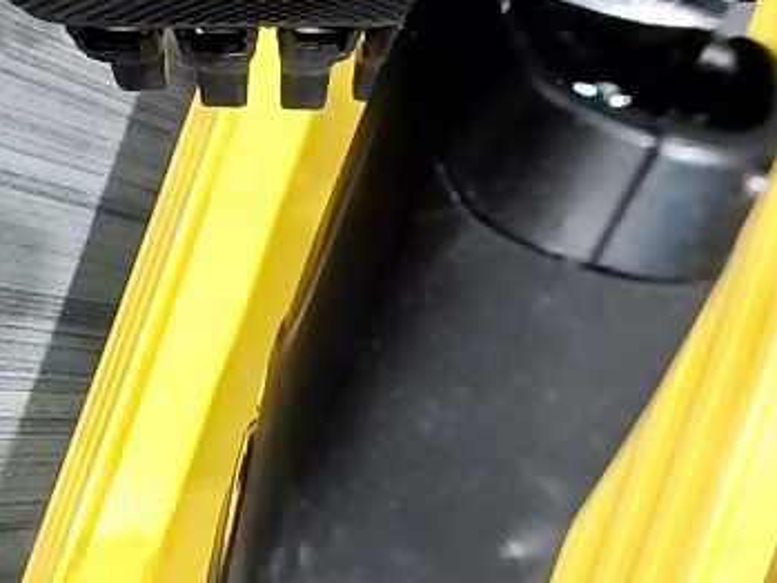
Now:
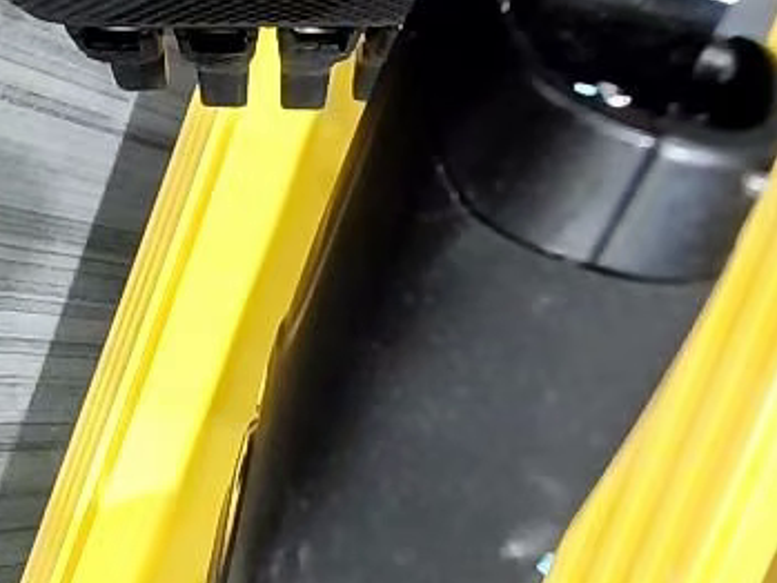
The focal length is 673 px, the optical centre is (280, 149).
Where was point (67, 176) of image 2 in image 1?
[40, 252]
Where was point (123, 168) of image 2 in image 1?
[96, 240]
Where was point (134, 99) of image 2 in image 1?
[108, 173]
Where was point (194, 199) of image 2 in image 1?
[165, 279]
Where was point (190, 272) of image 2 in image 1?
[161, 352]
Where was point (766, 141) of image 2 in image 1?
on the gripper
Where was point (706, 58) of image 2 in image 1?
on the gripper
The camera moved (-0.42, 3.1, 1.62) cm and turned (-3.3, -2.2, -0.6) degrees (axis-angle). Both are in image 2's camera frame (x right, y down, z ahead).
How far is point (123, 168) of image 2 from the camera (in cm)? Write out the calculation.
Match in image 1: (96, 240)
Lens distortion: small
With the camera's turn undone = (96, 240) rotated by (3.3, 2.2, 0.6) degrees = (124, 198)
Parallax in y = 198 − 168 = 30 px
Pixels from centre = 198 − 149 = 49 px
Depth = (focal length × move down − pixels from centre × move ahead) ÷ parallax = (673 × 3.1 − 49 × 1.62) ÷ 30 = (2086.3 − 79.38) ÷ 30 = 2006.92 ÷ 30 = 66.9 cm
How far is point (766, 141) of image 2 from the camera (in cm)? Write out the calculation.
Match in image 1: it moves with the camera, so can't triangulate
Depth ≈ 6.3 cm
